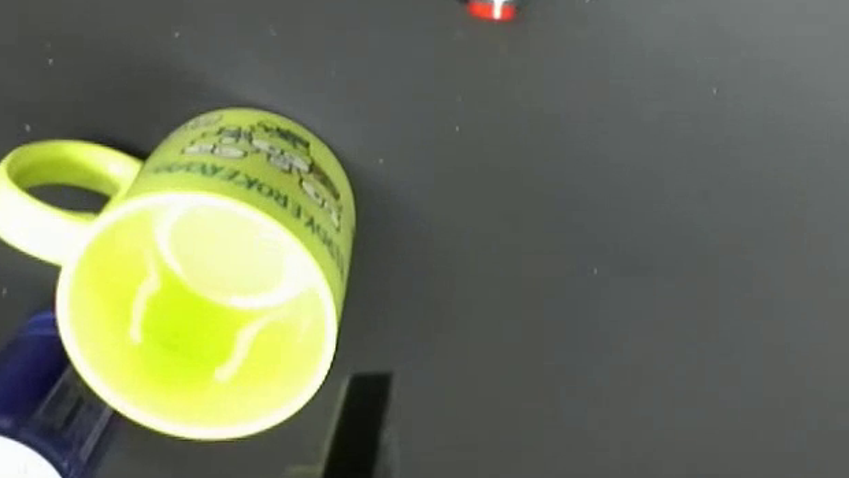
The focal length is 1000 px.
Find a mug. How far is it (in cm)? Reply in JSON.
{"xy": [207, 262], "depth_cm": 36.5}
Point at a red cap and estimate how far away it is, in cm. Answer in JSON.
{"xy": [493, 11], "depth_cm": 35.2}
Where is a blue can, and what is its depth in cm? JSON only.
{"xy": [6, 463], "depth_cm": 32.4}
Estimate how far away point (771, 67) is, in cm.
38.6
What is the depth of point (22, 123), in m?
0.384
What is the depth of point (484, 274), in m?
0.419
